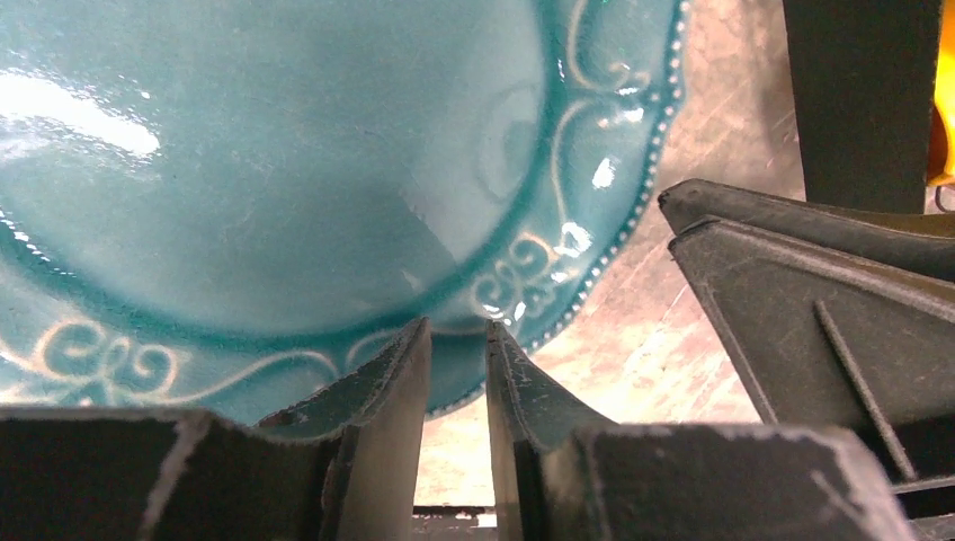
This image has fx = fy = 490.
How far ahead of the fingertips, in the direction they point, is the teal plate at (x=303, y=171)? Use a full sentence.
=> Along where the gripper points, the separation between its tips and the teal plate is 2.0 cm.
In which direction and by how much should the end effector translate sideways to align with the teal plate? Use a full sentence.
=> Relative to the jaws, the side-to-side position of the teal plate is 4.0 cm to the left.
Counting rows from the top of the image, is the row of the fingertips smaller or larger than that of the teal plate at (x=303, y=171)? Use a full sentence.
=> The row number is larger for the fingertips.
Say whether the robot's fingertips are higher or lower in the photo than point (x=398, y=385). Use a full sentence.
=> The robot's fingertips are higher in the photo.
